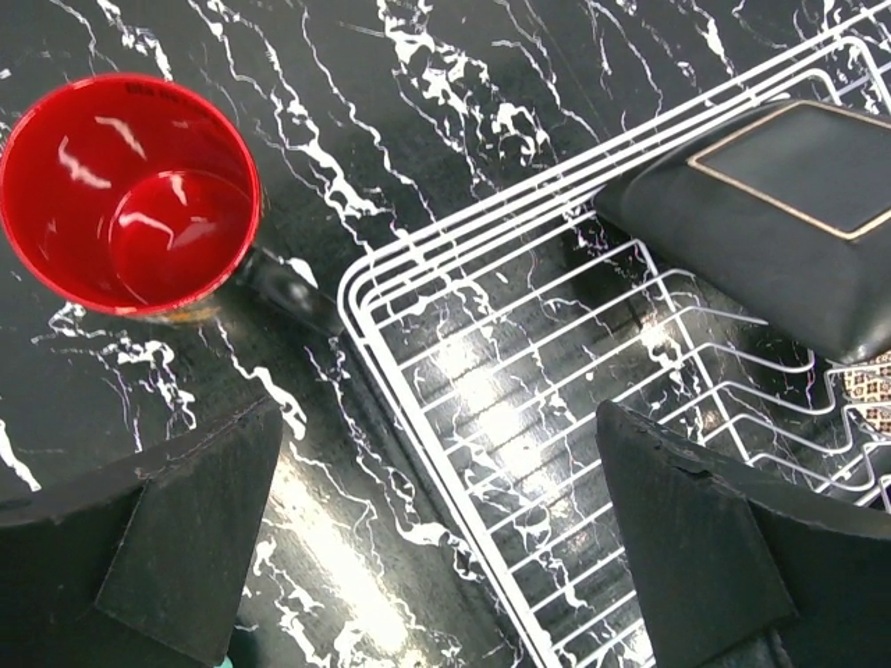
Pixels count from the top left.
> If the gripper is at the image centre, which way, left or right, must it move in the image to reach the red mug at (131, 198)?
left
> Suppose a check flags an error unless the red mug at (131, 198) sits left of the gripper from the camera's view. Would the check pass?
yes
